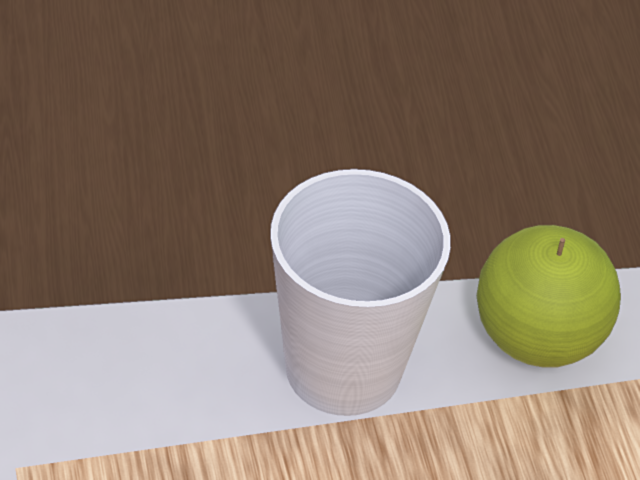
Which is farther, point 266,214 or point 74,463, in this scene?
point 266,214

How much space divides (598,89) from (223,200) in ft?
1.576

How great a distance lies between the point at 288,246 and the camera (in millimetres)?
898

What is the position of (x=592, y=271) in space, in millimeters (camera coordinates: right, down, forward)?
(129, 15, 918)

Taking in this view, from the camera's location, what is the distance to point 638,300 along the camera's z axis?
0.988 metres

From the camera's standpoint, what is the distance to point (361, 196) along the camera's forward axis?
90.5 cm

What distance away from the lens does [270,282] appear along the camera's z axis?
2.057 metres

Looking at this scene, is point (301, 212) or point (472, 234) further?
point (472, 234)

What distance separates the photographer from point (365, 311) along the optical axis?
2.783 ft

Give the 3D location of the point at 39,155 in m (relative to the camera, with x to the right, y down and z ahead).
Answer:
(-0.312, -0.094, 2.152)

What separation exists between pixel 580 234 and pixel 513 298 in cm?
5.1

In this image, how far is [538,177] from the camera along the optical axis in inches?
85.94

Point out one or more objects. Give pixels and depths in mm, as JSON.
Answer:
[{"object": "cup", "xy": [354, 260], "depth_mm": 932}]

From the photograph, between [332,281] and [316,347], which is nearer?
[316,347]

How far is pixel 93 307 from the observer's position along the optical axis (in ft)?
3.152

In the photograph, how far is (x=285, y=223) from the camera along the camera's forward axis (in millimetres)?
885

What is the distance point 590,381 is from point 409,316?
0.132 m

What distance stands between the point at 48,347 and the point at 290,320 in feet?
0.438
